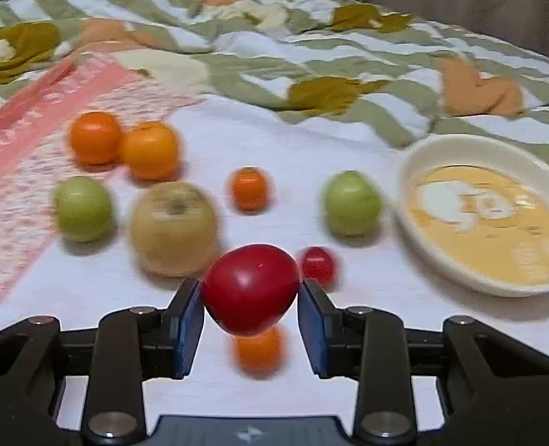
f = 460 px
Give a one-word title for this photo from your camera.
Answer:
Produce
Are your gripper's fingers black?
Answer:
Yes, they are black.
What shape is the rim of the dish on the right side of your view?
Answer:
Round
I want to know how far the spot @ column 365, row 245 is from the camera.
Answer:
It's 38.6 cm away.
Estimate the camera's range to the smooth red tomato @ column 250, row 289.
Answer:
About 13.6 cm.
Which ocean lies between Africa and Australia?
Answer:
The Indian Ocean
